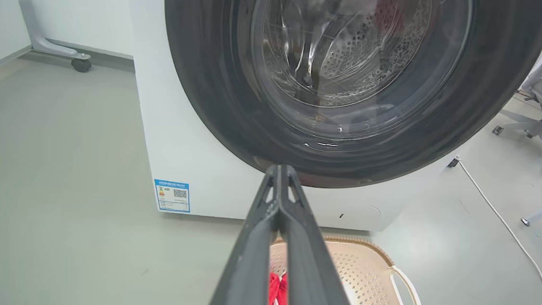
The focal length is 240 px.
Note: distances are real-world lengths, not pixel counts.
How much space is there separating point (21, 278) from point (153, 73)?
42.0 cm

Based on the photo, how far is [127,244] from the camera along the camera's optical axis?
476mm

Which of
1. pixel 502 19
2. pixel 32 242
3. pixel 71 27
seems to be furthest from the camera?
pixel 71 27

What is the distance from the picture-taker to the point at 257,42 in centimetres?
35.0

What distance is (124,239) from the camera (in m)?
0.481

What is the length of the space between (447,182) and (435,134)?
0.831 m

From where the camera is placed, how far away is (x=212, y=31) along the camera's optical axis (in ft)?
1.016

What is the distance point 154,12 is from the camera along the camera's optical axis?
0.996ft

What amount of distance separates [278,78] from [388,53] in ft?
0.601

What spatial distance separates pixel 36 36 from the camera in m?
0.857

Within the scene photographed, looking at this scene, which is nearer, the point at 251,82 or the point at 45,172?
the point at 251,82

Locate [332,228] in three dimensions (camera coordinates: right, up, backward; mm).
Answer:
(174, -217, -659)

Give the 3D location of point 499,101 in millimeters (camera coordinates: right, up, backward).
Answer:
(348, 78, -344)

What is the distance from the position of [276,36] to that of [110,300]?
52.0 cm

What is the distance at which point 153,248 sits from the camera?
0.485 meters

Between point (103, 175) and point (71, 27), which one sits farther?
point (71, 27)

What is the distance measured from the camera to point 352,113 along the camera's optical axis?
0.422 m

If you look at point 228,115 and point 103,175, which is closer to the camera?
point 228,115

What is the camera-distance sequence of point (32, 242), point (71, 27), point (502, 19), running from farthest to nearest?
point (71, 27)
point (32, 242)
point (502, 19)

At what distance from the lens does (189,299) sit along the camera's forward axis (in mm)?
429

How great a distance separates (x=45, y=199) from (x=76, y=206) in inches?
2.45

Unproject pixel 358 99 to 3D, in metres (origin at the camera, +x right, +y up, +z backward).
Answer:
(0.154, 0.093, -0.419)

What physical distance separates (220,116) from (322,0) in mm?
226
